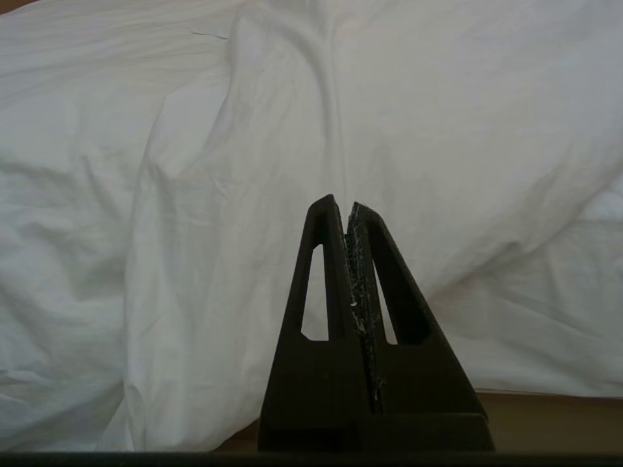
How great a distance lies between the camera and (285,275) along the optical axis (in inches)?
12.38

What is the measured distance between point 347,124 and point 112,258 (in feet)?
0.78

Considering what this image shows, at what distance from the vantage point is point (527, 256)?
35.8 centimetres

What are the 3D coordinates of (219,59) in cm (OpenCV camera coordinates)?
(-10.7, -20.3, 49.1)

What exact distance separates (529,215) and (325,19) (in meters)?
0.26

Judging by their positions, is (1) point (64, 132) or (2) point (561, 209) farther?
(1) point (64, 132)

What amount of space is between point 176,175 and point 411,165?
0.619 ft

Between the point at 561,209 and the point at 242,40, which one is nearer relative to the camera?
the point at 561,209

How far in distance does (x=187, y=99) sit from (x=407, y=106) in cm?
20.0

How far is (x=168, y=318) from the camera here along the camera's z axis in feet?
1.11

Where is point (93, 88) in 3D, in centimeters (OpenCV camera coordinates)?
(-22.1, -14.7, 42.6)

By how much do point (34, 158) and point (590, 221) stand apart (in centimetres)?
49.6

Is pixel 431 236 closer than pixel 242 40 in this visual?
Yes

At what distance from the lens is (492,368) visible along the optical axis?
0.43 metres

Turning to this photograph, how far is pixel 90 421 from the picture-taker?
41.1 centimetres

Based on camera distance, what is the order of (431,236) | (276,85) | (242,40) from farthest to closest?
(242,40)
(276,85)
(431,236)

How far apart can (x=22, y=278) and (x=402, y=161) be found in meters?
0.35

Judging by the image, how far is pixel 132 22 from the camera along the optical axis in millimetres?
761

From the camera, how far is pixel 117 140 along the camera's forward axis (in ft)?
1.27

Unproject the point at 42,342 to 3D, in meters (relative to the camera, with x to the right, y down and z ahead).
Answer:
(-0.248, 0.100, 0.385)

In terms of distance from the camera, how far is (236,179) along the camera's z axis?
0.33 meters

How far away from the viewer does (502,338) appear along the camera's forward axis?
0.41 m

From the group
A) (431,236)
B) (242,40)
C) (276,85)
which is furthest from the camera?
(242,40)
